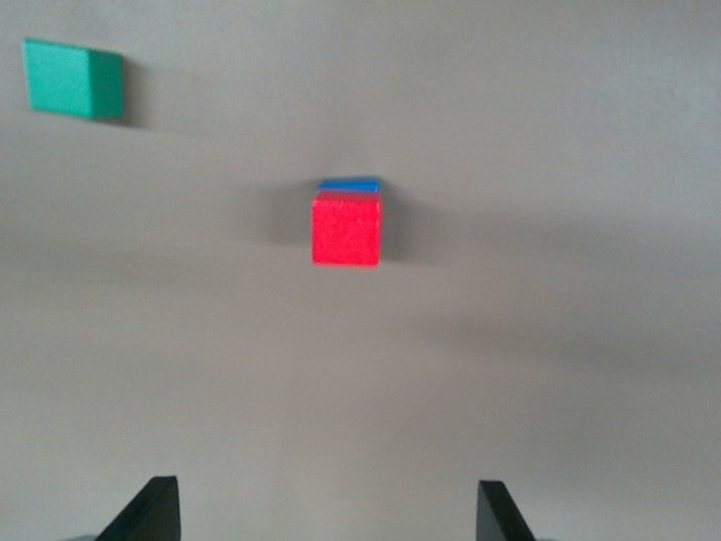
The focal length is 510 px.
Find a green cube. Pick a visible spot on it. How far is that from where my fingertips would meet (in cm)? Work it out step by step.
Where the fingertips would meet: pixel (333, 493), depth ≈ 16.4 cm
Green cube: pixel (72, 80), depth ≈ 37.7 cm
Ahead = object depth - fingertip depth = 37.7 - 16.4 = 21.3 cm
Right of the fingertips ≈ -21.0 cm
Down from the fingertips ≈ -23.0 cm
Total distance = sqrt(ahead^2 + right^2 + down^2) = sqrt(21.3^2 + (-21.0)^2 + (-23.0)^2) = 37.7 cm
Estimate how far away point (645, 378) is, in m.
0.513
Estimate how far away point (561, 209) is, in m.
0.452
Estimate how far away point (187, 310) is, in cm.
50.0
